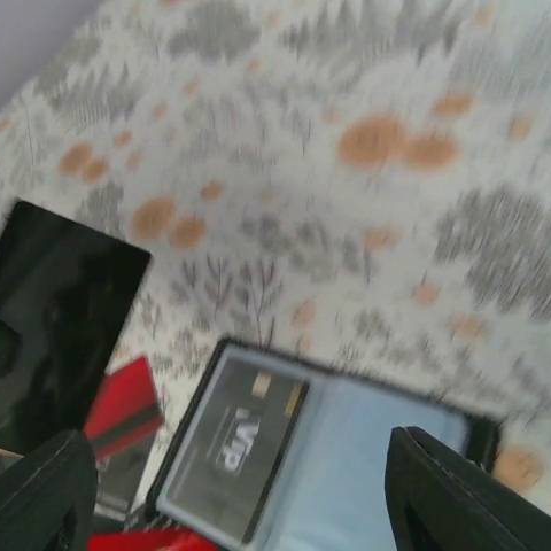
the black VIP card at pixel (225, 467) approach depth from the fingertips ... 11.7 cm
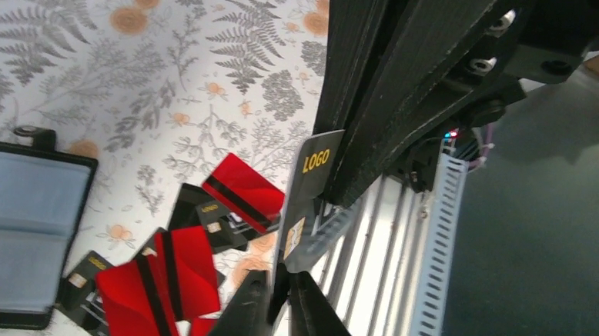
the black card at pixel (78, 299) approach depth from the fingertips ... 14.4 cm
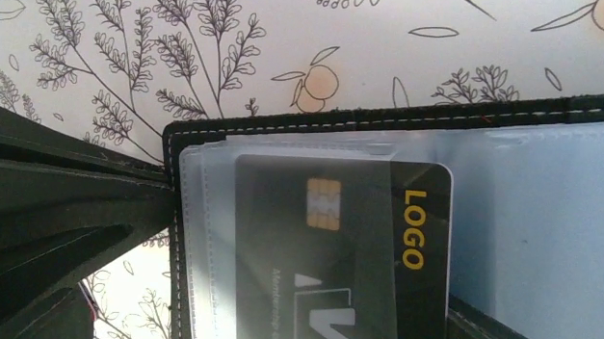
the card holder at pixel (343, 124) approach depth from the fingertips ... 3.2 cm
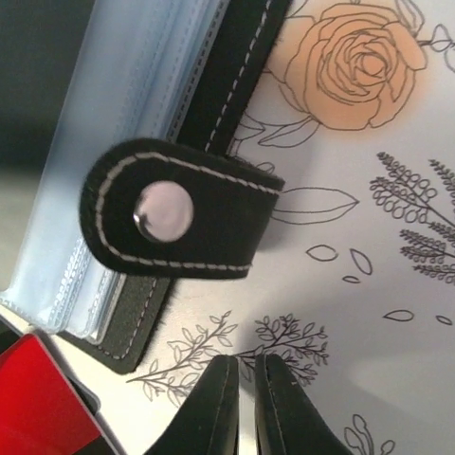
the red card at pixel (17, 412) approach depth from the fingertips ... 1.2 cm
